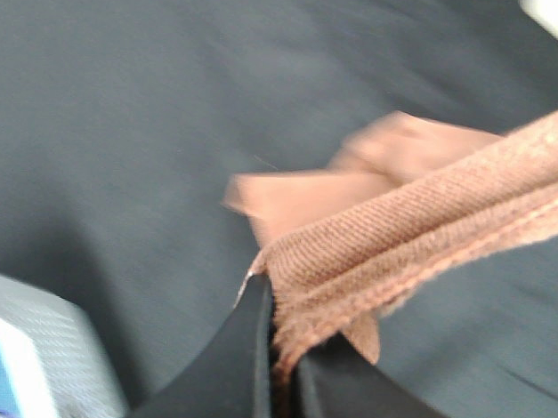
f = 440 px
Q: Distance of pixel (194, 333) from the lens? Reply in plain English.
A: From where the picture was taken, pixel (194, 333) is about 17.8 inches away.
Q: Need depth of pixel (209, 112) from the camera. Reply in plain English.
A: The camera sees pixel (209, 112) at a depth of 20.8 inches.
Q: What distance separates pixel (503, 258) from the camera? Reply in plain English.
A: Pixel (503, 258) lies at roughly 17.8 inches from the camera.
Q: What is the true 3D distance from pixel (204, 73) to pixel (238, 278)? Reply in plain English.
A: Going straight from pixel (204, 73) to pixel (238, 278) covers 10.3 inches.
